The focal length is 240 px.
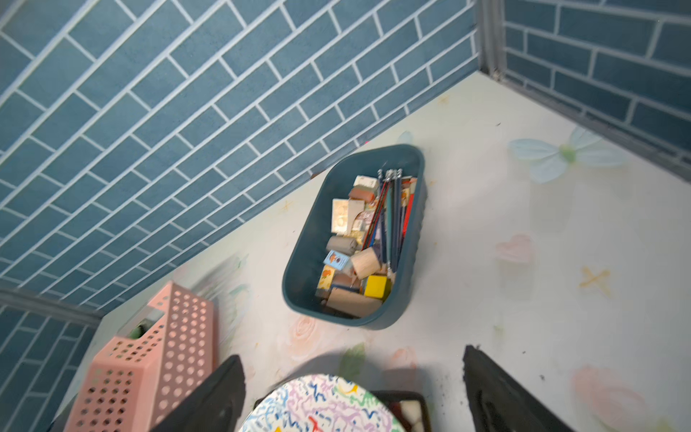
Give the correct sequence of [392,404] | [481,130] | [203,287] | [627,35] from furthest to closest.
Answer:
1. [203,287]
2. [481,130]
3. [627,35]
4. [392,404]

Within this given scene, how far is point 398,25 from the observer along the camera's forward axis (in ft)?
1.339

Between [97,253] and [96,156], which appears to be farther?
[97,253]

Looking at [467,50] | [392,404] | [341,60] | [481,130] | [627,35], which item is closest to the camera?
[392,404]

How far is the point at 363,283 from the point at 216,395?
244 millimetres

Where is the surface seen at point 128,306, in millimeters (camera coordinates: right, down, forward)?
(-604, 212, 663)

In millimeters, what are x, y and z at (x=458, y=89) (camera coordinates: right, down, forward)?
(216, -245, 476)

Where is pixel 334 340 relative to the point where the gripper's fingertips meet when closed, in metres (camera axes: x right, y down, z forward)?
(-0.020, 0.092, 0.222)

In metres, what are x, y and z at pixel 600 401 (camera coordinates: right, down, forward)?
(0.194, 0.127, 0.185)

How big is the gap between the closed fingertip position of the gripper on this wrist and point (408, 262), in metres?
0.196

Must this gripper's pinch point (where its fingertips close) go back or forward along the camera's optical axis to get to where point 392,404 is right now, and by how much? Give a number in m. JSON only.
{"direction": "forward", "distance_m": 0.126}

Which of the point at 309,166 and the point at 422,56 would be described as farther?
the point at 309,166

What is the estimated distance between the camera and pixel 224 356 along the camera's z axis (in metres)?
0.393

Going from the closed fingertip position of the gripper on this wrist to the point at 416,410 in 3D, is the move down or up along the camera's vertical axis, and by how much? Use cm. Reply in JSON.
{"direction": "down", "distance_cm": 10.0}

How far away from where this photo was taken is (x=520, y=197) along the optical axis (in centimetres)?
30.1

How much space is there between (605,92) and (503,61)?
0.181 m

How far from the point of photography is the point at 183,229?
61.9 centimetres

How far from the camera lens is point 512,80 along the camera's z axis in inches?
18.05

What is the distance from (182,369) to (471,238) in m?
0.419

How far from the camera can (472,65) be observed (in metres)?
0.474

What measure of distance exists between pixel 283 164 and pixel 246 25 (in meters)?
0.236

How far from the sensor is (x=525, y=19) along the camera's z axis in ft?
1.246

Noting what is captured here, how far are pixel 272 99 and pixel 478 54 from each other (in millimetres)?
399

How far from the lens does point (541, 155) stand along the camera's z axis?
0.319 metres

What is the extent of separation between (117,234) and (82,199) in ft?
0.332

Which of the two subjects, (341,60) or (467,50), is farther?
(467,50)

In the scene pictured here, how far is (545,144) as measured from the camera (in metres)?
0.325
